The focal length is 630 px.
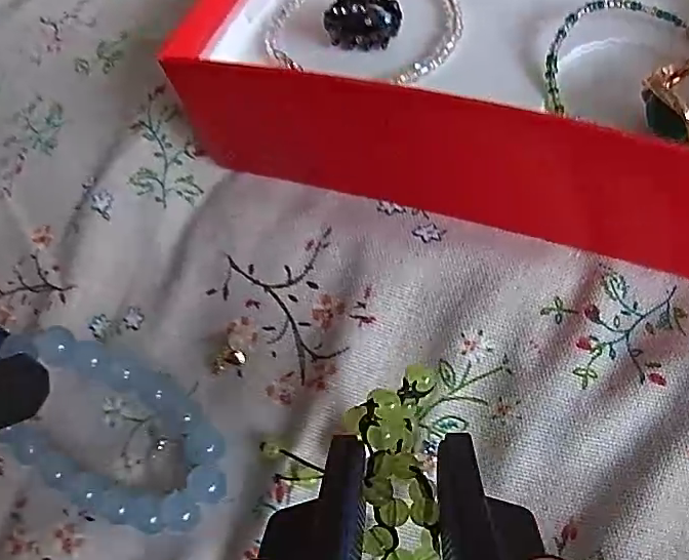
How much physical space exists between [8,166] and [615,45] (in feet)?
0.834

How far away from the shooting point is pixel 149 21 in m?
0.274

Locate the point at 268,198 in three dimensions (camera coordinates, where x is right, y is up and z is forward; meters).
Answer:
(-0.027, 0.028, 0.219)

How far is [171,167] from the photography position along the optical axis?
0.231 metres

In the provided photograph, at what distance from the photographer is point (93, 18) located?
0.291m

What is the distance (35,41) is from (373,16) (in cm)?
22.0

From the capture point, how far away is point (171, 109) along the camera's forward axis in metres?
0.238

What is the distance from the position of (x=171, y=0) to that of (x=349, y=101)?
167 mm

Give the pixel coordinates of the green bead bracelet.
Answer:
(393, 504)

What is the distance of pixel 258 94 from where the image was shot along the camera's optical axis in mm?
180

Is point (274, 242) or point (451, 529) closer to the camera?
point (451, 529)

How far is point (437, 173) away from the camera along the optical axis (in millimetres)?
180

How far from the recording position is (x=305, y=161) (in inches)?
8.07

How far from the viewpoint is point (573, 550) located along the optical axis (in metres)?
0.149

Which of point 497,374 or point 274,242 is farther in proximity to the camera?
point 274,242

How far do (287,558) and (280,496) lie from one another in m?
0.092

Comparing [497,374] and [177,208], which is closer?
[497,374]

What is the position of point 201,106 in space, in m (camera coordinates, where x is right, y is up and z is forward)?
(-0.048, 0.057, 0.199)

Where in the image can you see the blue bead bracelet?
[135, 438]
